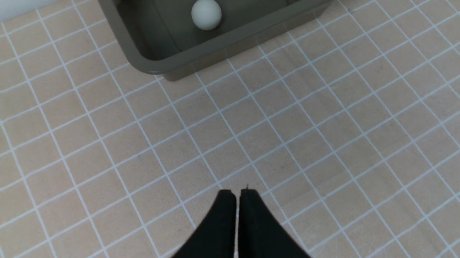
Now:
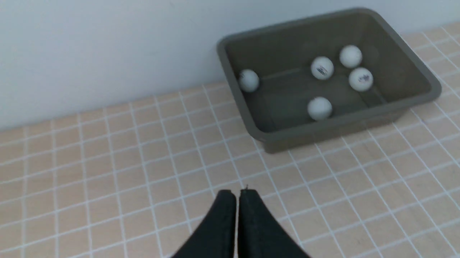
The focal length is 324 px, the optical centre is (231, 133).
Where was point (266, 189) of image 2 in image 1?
[173, 127]
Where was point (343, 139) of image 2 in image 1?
[259, 48]
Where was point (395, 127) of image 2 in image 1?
[317, 21]
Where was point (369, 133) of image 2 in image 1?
[289, 35]
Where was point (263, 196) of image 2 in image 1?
[169, 136]
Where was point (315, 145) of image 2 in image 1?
[226, 60]
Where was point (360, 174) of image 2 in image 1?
[280, 88]
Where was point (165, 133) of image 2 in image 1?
[27, 74]
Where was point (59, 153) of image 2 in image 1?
out of view
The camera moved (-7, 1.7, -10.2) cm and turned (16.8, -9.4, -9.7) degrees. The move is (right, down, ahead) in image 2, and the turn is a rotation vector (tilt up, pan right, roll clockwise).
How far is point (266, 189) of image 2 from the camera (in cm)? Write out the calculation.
In image 1: (173, 127)
Lens distortion: small
Without the rotation = (173, 127) rotated by (-16.8, 9.4, 9.7) degrees = (219, 218)
Disparity in x = 219 - 266 = -47 px
Pixels from centre = 219 - 231 = -12 px
Depth = (focal length * move right - pixels from centre * move ahead) / disparity = (324 * (-7) - (-12) * (-10.2)) / (-47) = (-2268 - 122.4) / (-47) = -2390.4 / (-47) = 50.9 cm
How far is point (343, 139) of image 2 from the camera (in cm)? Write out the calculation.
In image 1: (259, 48)
Lens distortion: small
Without the rotation = (259, 48) rotated by (-16.8, 9.4, 9.7) degrees = (318, 154)
Disparity in x = 318 - 343 = -25 px
Pixels from centre = 318 - 231 = 87 px
Depth = (focal length * move right - pixels from centre * move ahead) / disparity = (324 * (-7) - 87 * (-10.2)) / (-25) = (-2268 - (-887.4)) / (-25) = -1380.6 / (-25) = 55.2 cm
